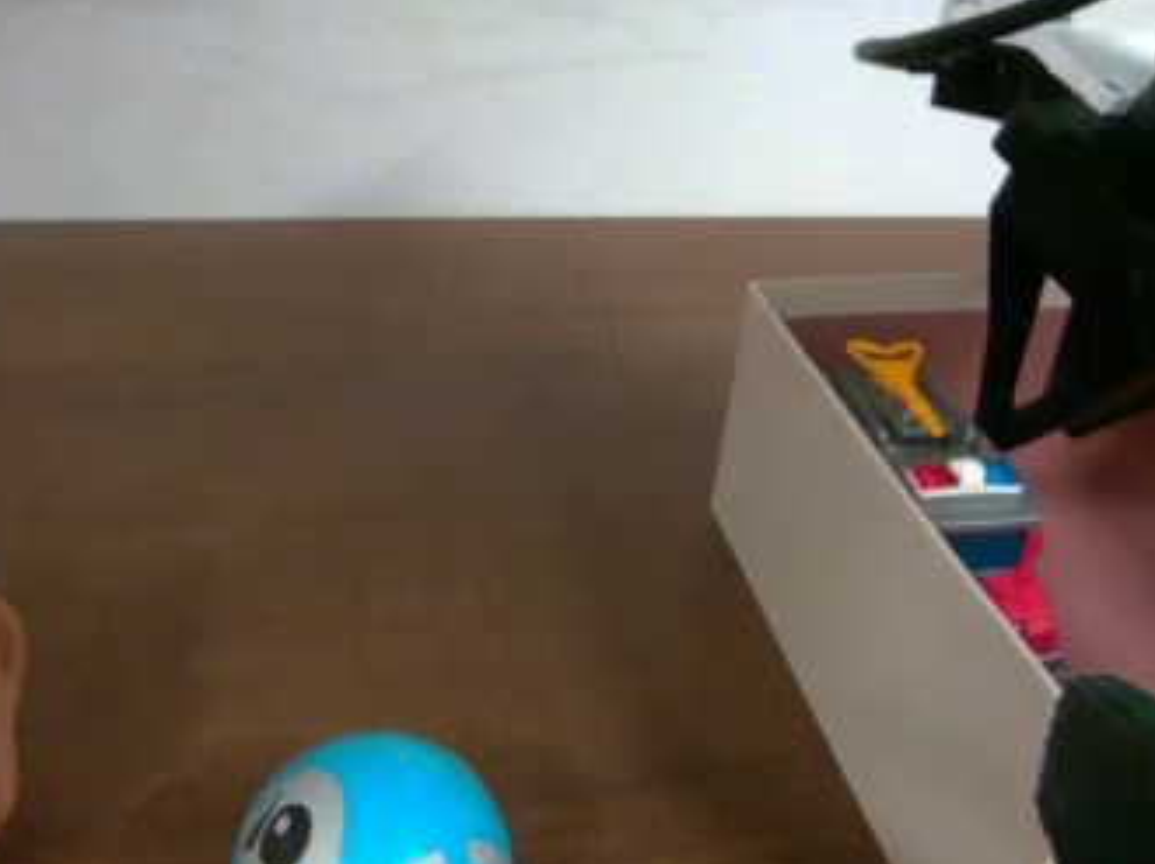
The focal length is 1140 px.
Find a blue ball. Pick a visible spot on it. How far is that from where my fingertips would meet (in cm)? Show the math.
Where the fingertips would meet: at (504, 744), depth ≈ 9.5 cm
Blue ball: at (376, 841), depth ≈ 22.1 cm
Ahead = object depth − fingertip depth = 22.1 − 9.5 = 12.6 cm
Right of the fingertips ≈ -2.6 cm
Down from the fingertips ≈ 6.4 cm
Straight-line distance = √(ahead² + right² + down²) = √(12.6² + (-2.6)² + 6.4²) = 14.4 cm
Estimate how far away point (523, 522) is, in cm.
40.0
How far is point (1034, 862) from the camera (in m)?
0.230
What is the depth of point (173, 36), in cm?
55.9
